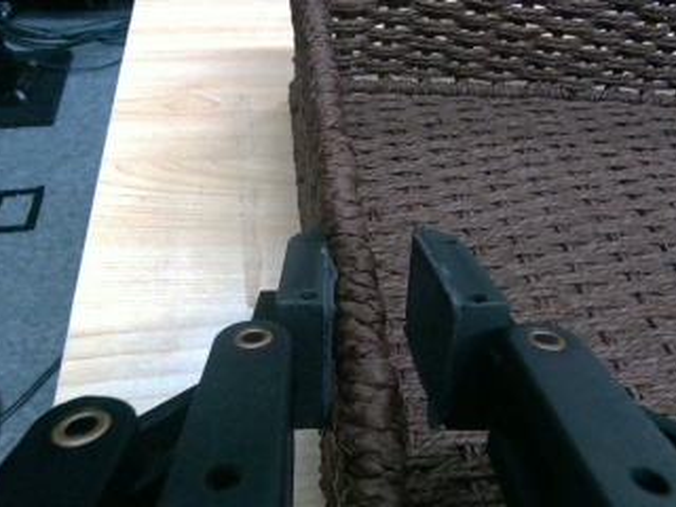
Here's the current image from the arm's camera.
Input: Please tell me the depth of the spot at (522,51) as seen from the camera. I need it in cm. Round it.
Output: about 28 centimetres
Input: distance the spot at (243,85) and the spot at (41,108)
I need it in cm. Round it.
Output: about 114 centimetres
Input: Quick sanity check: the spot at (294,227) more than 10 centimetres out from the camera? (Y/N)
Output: Y
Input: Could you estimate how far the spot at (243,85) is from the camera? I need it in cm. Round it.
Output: about 30 centimetres
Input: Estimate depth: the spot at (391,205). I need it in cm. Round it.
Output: about 24 centimetres
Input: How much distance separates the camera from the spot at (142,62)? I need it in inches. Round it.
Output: about 12 inches
